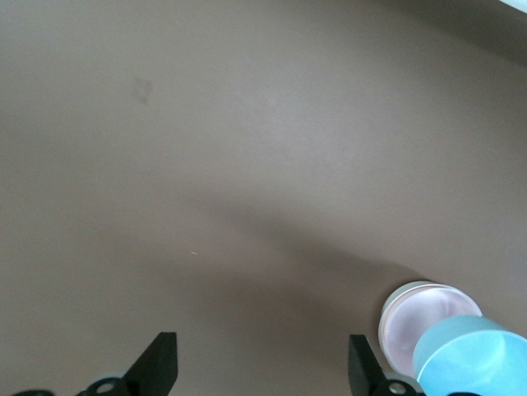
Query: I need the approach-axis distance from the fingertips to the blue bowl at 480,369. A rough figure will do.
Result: approximately 6 in
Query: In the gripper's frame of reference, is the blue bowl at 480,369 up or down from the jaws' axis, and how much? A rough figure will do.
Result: 4 in down
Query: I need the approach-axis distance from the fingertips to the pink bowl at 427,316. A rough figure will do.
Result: approximately 10 in
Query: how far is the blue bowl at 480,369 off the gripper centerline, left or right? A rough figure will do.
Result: 8 in to the right
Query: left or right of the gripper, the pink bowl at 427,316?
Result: right
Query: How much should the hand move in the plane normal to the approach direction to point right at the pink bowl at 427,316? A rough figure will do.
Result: 7 in to the right, 3 in down
